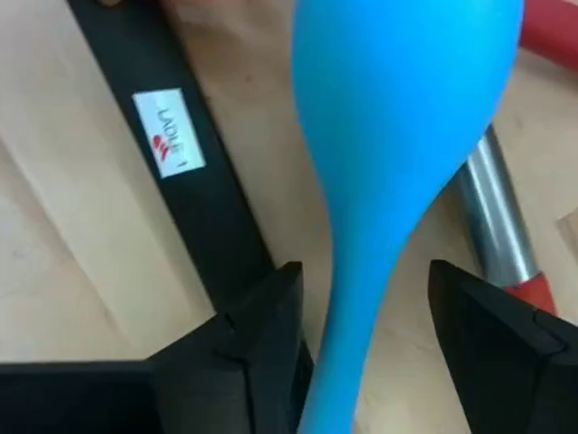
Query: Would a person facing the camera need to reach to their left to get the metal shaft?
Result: yes
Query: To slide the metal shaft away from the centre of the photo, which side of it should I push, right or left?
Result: left
